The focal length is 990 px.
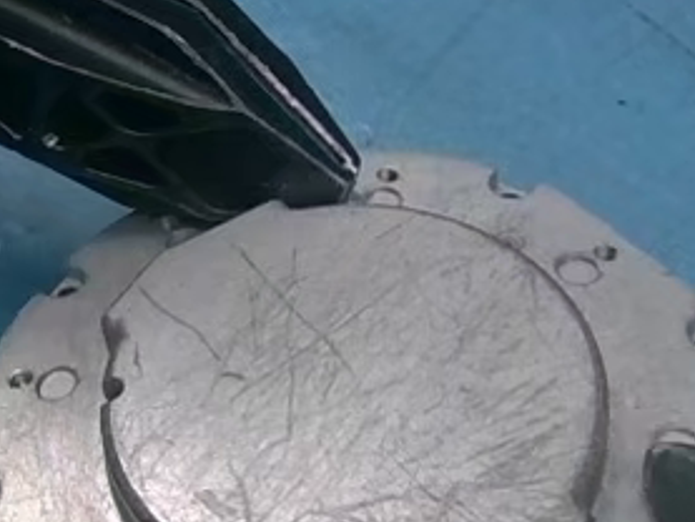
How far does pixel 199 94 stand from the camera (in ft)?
0.425

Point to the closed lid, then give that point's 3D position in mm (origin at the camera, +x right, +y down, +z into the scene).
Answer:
[352,407], at (0, 16, 110)

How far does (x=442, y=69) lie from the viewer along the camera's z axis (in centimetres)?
22.0

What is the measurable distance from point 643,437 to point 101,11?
0.280 ft

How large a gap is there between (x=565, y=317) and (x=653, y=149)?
9.6 cm

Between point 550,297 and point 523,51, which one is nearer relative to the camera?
point 550,297

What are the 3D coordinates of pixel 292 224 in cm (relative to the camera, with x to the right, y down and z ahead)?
(-0.7, -0.4, 12.9)

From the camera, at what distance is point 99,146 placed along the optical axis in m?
0.134

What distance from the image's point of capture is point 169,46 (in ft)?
0.428

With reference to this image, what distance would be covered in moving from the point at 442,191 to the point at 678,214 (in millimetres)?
69

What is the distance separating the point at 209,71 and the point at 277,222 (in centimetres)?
2.1

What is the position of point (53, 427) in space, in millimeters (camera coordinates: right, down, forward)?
(-35, 20, 116)

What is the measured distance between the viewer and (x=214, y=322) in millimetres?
119

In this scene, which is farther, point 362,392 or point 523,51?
point 523,51

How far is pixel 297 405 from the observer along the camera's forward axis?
0.362ft

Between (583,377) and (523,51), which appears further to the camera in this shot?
(523,51)

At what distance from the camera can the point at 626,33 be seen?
225mm

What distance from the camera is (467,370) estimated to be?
113 millimetres
